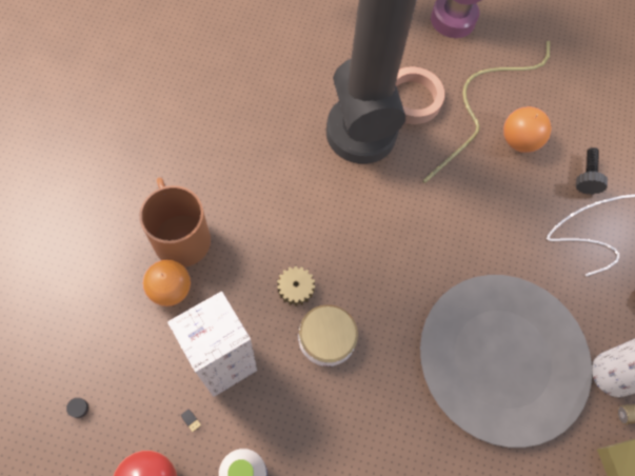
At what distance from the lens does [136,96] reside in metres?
1.052

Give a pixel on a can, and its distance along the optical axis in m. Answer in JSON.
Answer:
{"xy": [328, 335], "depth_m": 0.874}

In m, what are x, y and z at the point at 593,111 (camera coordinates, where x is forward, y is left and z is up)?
(1.092, -0.490, 0.226)

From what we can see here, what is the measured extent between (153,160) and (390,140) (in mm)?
391

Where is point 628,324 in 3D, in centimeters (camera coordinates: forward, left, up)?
(94.2, -47.7, -13.4)

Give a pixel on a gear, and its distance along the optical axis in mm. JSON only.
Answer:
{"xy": [297, 280], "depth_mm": 915}

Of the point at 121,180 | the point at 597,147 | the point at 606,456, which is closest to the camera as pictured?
the point at 606,456

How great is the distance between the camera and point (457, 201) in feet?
3.305

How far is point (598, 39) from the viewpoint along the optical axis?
1155 mm

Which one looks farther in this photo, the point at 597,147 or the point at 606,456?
the point at 597,147

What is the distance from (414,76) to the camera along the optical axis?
1081 mm

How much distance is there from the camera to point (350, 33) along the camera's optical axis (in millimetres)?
1129

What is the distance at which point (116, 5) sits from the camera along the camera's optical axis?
112.5 cm

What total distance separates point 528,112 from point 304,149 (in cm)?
37.0

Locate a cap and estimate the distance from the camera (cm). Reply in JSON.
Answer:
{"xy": [77, 408], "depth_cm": 83.6}

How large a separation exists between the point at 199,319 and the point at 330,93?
1.744 feet

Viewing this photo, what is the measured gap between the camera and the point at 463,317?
925mm

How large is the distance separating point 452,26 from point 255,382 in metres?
0.715

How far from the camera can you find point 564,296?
0.954 meters
